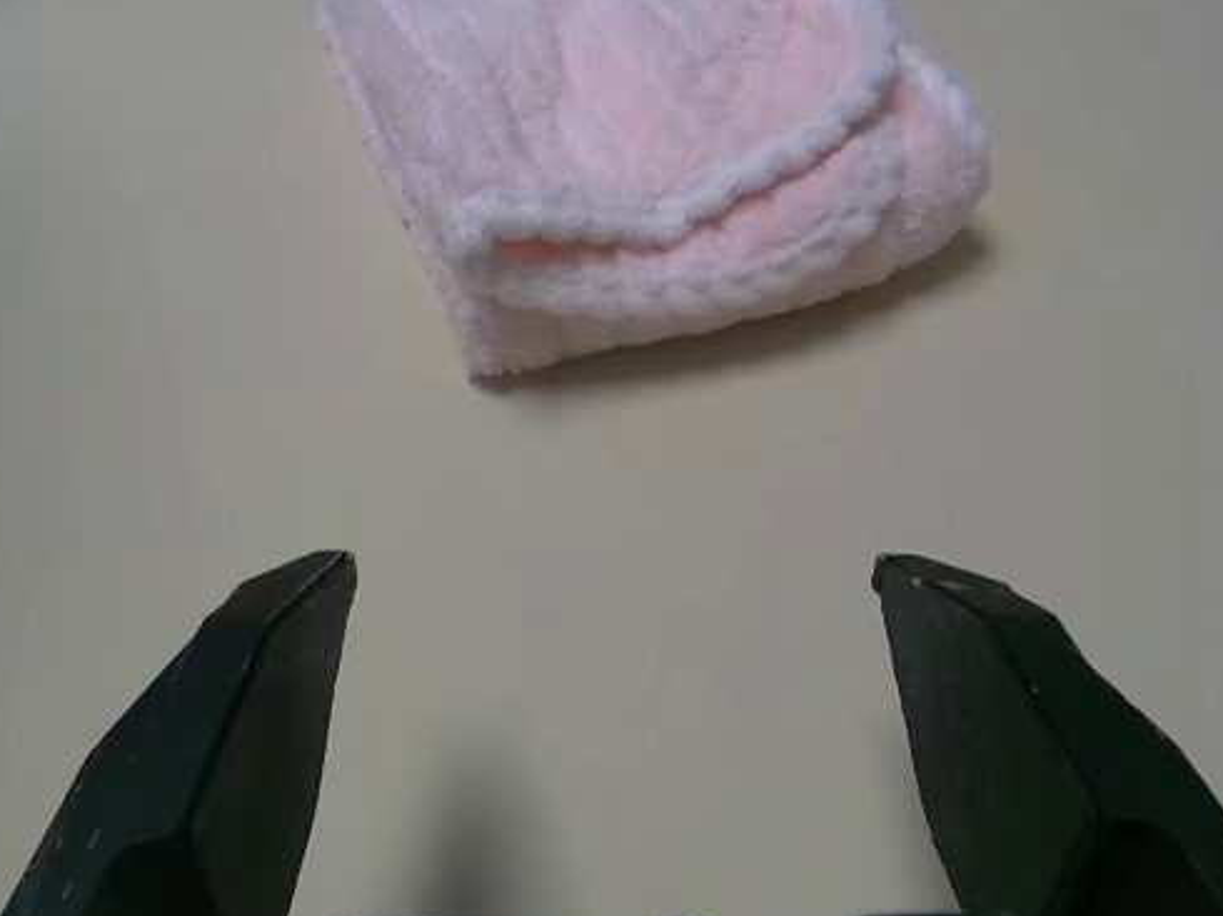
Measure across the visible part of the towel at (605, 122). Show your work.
True span ≈ 12.9 cm
Opposite edges: (382, 170), (926, 55)
Span in the image = √((926 − 382)² + (170 − 55)²) = 556 px
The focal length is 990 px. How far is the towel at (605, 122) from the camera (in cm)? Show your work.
Depth = focal length × true span / span in the image = 990 × 12.9 / 556 = 23.0 cm
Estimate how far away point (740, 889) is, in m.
0.144
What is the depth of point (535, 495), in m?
0.189
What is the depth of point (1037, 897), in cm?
8.4
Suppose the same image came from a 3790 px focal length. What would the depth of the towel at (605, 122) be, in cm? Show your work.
Depth = focal length × true span / span in the image = 3790 × 12.9 / 556 = 87.9 cm
